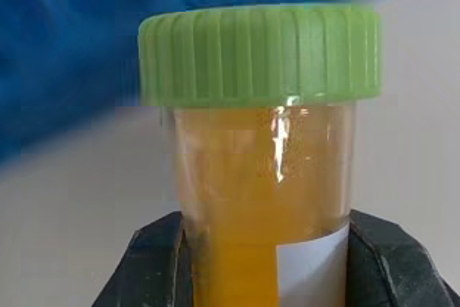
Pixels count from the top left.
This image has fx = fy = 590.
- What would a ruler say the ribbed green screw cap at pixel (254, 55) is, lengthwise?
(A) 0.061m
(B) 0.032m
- B
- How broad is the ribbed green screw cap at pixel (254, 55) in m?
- 0.012m
